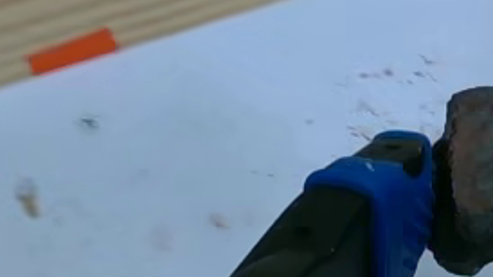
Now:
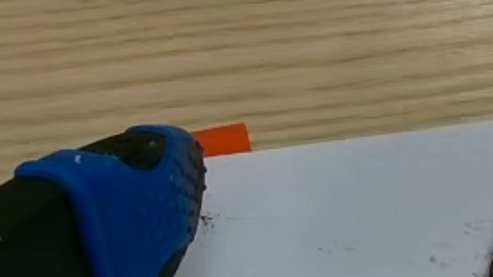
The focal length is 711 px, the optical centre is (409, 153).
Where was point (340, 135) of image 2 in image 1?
[202, 21]
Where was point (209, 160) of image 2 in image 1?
[82, 67]
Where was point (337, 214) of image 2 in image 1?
[213, 95]
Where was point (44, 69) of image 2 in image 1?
out of view
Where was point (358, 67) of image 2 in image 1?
out of view
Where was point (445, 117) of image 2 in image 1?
out of view
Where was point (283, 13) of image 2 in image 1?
out of view
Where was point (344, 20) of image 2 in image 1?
out of view
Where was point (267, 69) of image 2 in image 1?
out of view
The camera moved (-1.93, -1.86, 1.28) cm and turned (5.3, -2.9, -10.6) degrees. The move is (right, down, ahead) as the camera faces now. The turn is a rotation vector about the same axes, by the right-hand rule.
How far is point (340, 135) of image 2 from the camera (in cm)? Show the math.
Same point in image 1: (202, 21)
Lens distortion: small
With the camera's turn undone = (202, 21) rotated by (-5.3, 2.9, 10.6) degrees = (264, 58)
Parallax in y = 58 - 135 = -77 px
Pixels from centre = 58 - 153 = -95 px
Depth = (focal length * move down - pixels from centre * move ahead) / parallax = (711 * (-1.86) - (-95) * 1.28) / (-77) = (-1322.46 - (-121.6)) / (-77) = -1200.86 / (-77) = 15.6 cm
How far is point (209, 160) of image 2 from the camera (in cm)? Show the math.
Same point in image 1: (82, 67)
Lens distortion: small
With the camera's turn undone = (82, 67) rotated by (-5.3, 2.9, 10.6) degrees = (142, 80)
Parallax in y = 80 - 160 = -80 px
Pixels from centre = 80 - 153 = -73 px
Depth = (focal length * move down - pixels from centre * move ahead) / parallax = (711 * (-1.86) - (-73) * 1.28) / (-80) = (-1322.46 - (-93.44)) / (-80) = -1229.02 / (-80) = 15.4 cm
